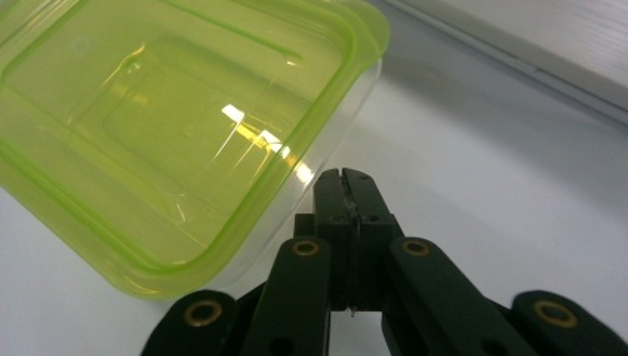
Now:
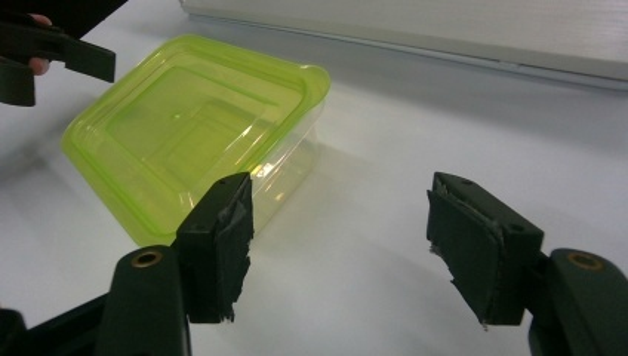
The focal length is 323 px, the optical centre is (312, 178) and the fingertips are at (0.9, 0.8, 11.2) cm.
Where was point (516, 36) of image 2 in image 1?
[547, 30]
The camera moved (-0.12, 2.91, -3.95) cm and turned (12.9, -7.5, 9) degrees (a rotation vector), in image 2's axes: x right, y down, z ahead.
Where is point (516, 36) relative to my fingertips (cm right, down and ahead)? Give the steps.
Same point in image 1: (547, 30)
Lens distortion: small
With the camera's turn undone = (547, 30) rotated by (-12.9, 7.5, -9) degrees = (571, 63)
Disparity in x = 571 - 516 = 55 px
Pixels from centre = 571 - 312 = 259 px
Depth = (focal length × move right - pixels from centre × move ahead) / disparity = (323 × (-0.12) - 259 × (-3.95)) / 55 = (-38.76 - (-1023.05)) / 55 = 984.29 / 55 = 17.9 cm
Right of the camera ≈ 11.5 cm
Down from the camera ≈ -8.0 cm
From the fingertips = (right, down, depth) - fingertips = (11.5, -8.0, 17.9) - (0.9, 0.8, 11.2) = (10.6, -8.8, 6.7) cm
Is that point where the fingertips would close? no
